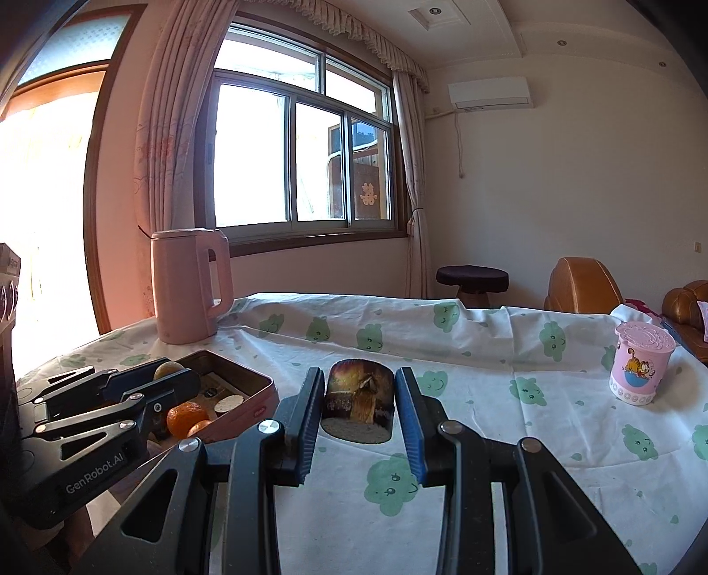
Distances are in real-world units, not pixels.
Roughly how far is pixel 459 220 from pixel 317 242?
1467 mm

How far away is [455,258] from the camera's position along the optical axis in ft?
8.060

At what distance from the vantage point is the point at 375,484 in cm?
18.0

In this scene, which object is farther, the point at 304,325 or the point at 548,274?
the point at 548,274

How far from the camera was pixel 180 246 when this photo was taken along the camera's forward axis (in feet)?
1.348

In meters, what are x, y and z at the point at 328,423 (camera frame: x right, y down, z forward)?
(-0.012, 0.049, 0.105)

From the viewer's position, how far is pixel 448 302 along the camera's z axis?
43.1 centimetres

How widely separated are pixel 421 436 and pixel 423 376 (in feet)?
0.924

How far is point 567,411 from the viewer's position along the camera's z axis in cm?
22.2

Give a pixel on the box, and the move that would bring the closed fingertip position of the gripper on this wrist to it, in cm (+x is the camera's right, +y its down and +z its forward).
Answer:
(252, 398), offset (-9.7, 4.9, 9.7)

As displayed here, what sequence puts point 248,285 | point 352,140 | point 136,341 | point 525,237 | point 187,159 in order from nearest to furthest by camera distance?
point 136,341 → point 187,159 → point 248,285 → point 352,140 → point 525,237

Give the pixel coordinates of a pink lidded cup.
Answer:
(641, 362)

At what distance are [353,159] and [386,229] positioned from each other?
664 millimetres

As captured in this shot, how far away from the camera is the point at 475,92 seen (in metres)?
1.757

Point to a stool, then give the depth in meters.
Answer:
(471, 278), 1.884 meters

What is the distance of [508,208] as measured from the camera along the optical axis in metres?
2.026

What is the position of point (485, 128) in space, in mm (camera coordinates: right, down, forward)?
(1193, -1643, 1921)

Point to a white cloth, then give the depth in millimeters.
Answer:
(486, 398), 275 millimeters

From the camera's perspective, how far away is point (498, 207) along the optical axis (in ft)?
6.823

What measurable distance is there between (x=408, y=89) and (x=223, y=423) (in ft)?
9.191

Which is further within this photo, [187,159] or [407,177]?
[407,177]
